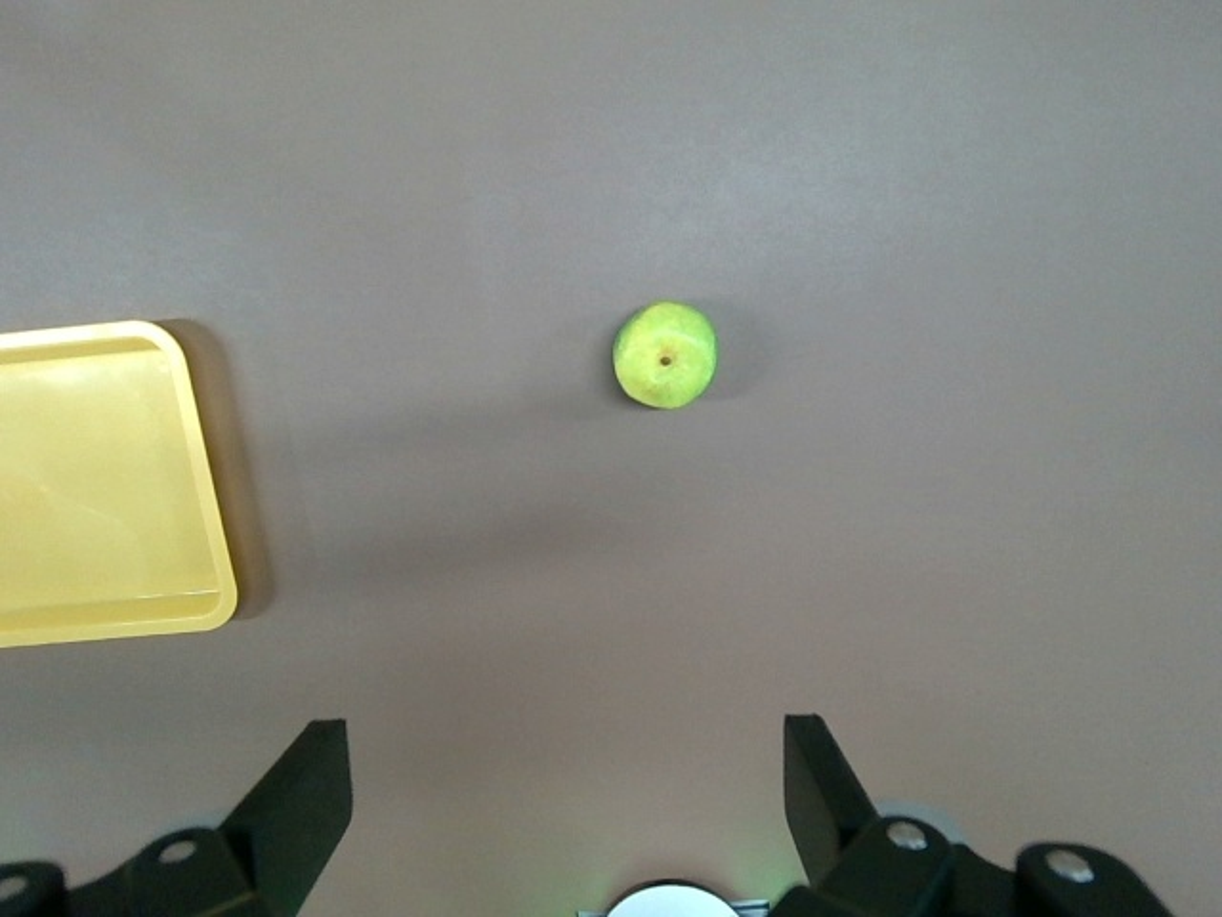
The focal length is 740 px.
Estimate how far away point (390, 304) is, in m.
0.59
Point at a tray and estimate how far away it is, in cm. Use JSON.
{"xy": [111, 535], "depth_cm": 63.7}
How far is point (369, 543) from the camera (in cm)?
63.6
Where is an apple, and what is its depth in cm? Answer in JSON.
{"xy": [663, 354], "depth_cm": 52.3}
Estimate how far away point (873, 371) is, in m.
0.59
